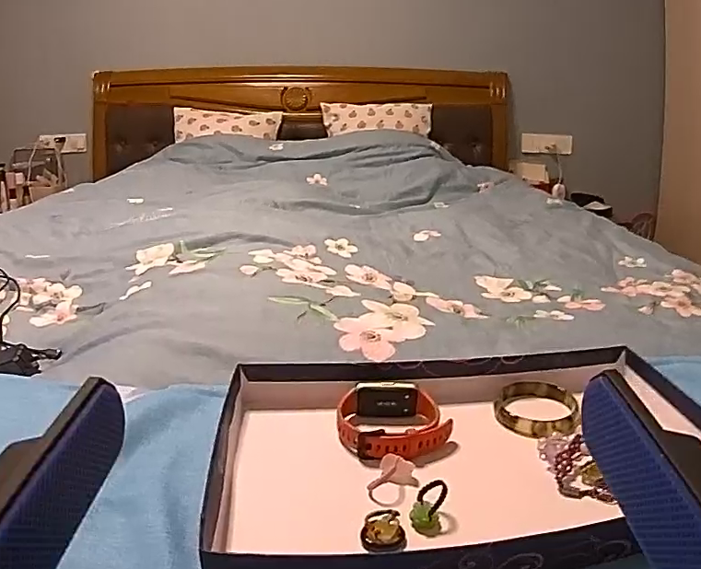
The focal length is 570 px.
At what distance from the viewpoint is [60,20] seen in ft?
7.045

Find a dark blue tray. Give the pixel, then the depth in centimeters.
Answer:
[420,564], 22.2 centimeters

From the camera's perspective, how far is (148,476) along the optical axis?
302 mm

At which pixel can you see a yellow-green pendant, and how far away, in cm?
(383,532), 26.9 cm

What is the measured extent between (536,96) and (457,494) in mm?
2394

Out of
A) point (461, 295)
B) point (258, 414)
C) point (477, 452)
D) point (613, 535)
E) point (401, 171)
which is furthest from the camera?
point (401, 171)

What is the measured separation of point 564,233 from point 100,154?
1.916 m

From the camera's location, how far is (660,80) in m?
2.343

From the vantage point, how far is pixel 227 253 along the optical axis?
878 millimetres

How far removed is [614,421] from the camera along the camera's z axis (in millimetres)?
96

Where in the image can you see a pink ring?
[392, 470]

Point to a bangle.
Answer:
(537, 412)

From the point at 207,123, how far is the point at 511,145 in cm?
132.2

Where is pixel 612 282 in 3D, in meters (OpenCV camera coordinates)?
(0.483, 0.005, 0.974)

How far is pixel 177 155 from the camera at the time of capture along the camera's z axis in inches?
77.78

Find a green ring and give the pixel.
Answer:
(426,509)

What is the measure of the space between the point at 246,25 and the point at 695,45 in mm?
2023

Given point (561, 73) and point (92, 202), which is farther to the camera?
point (561, 73)

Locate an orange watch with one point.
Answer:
(392, 423)

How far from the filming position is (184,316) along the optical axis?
25.61 inches

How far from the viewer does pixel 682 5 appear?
208.9 cm

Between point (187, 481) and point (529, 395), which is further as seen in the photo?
point (529, 395)

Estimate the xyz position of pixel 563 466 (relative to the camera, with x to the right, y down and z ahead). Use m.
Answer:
(0.123, 0.109, 0.305)
